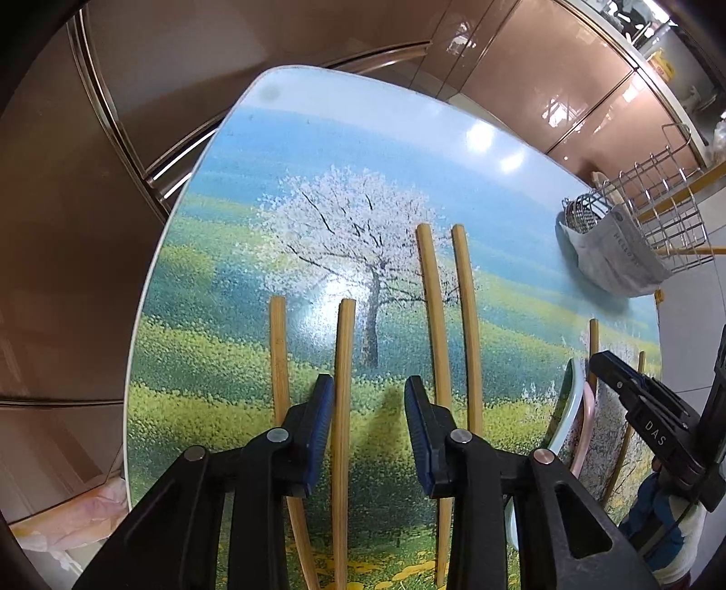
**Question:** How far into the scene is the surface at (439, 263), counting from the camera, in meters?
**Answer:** 0.164 m

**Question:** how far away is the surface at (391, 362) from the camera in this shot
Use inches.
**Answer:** 5.6 in

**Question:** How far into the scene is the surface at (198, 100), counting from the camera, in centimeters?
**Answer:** 15.0 cm

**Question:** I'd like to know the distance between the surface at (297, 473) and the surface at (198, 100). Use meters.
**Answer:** 0.264 m

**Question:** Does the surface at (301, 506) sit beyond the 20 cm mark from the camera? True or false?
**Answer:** false

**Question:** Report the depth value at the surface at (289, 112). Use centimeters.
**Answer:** 16.5 cm

